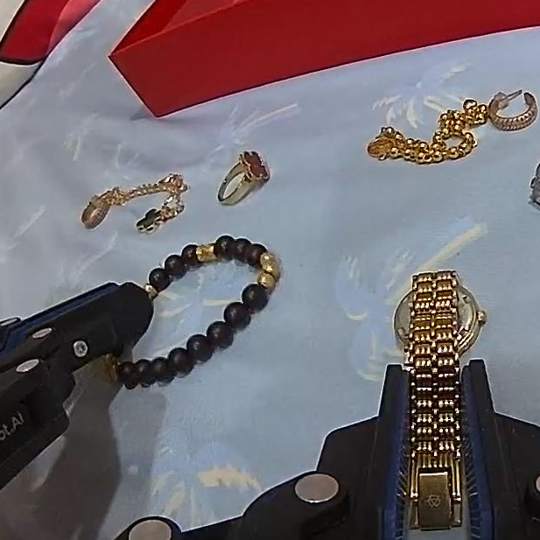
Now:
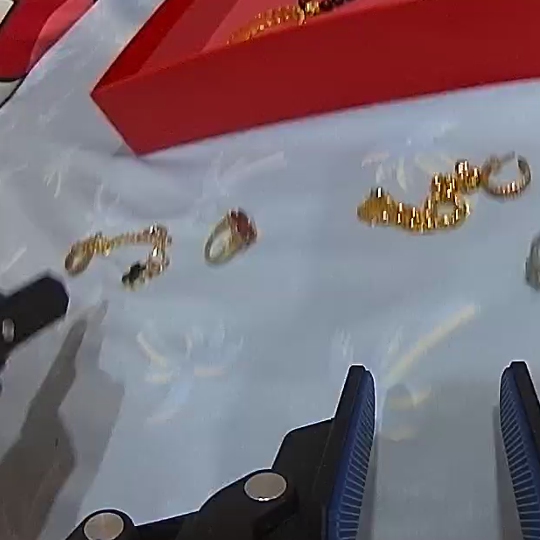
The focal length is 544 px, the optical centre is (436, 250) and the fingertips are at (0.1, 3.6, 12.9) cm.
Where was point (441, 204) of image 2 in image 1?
[449, 138]
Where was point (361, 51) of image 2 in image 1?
[373, 1]
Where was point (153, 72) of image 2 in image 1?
[172, 30]
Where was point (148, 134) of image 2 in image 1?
[166, 95]
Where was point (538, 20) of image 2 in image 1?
out of view
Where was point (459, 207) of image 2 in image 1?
[467, 140]
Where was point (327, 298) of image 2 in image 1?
[336, 227]
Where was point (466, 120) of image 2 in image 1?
[474, 62]
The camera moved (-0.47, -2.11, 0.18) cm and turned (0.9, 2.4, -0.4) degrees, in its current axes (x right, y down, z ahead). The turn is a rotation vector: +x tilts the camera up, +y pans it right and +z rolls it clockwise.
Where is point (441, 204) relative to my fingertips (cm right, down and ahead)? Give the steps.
Same point in image 1: (449, 138)
Lens distortion: small
With the camera's turn undone = (449, 138) rotated by (-0.9, -2.4, 0.4) degrees = (427, 147)
Disparity in y = 147 − 204 = -57 px
Pixels from centre = 147 − 250 = -103 px
Depth = (focal length × move down − pixels from centre × move ahead) / disparity = (544 × (-2.11) − (-103) × 0.18) / (-57) = (-1147.84 − (-18.54)) / (-57) = -1129.3 / (-57) = 19.8 cm
Right of the camera = (x − centre x) × depth / focal length = (441 − 436) × 19.8 / 544 = 0.2 cm
Down from the camera = (y − centre y) × depth / focal length = (204 − 250) × 19.8 / 544 = -1.7 cm
From the fingertips = (right, down, depth) − fingertips = (0.2, -1.7, 19.8) − (0.1, 3.6, 12.9) = (0.1, -5.3, 6.9) cm
Between the fingers? no
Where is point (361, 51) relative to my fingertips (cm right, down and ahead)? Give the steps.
Same point in image 1: (373, 1)
Lens distortion: too large to triangulate
Depth by eye ≈ 21.3 cm
Right of the camera ≈ -3.1 cm
Down from the camera ≈ -8.2 cm
From the fingertips = (right, down, depth) − fingertips = (-3.1, -8.2, 21.3) − (0.1, 3.6, 12.9) = (-3.2, -11.8, 8.4) cm
Between the fingers? no
